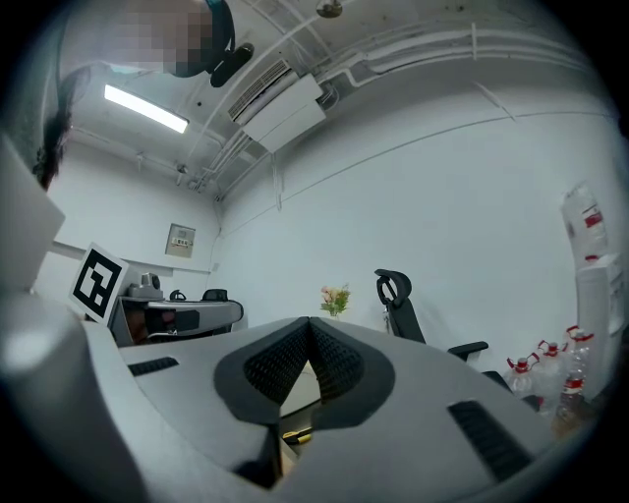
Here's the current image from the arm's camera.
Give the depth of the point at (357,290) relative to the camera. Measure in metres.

Around 1.033 metres.

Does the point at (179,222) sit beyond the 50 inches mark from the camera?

Yes.

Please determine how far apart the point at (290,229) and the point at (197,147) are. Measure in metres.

Around 2.205 metres.

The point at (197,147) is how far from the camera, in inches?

Around 70.8 inches.

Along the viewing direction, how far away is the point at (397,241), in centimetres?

Around 93.8 centimetres.

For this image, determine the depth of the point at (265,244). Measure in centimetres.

Around 173.5 centimetres.

